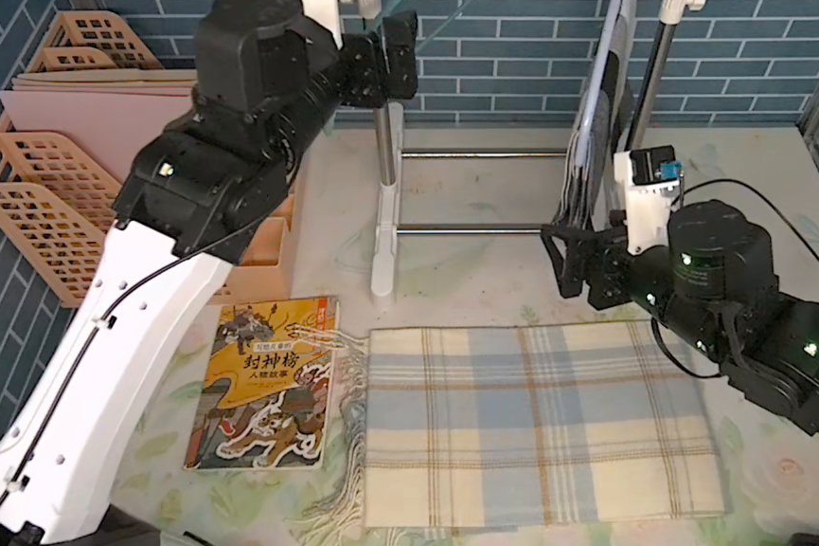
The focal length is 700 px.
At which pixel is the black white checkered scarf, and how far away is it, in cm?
(605, 83), 76.8 cm
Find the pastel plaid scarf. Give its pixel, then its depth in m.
(445, 425), 0.882 m
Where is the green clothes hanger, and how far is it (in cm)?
(400, 4), 78.3 cm
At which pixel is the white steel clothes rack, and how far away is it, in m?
(388, 225), 1.055 m
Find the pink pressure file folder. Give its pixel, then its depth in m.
(122, 121), 0.878 m
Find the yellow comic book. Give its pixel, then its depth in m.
(265, 404), 0.900 m
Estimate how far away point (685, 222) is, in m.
0.524
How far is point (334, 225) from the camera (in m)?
1.103
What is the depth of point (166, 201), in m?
0.425
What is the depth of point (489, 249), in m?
1.073
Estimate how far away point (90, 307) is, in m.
0.414
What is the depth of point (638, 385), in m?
0.918
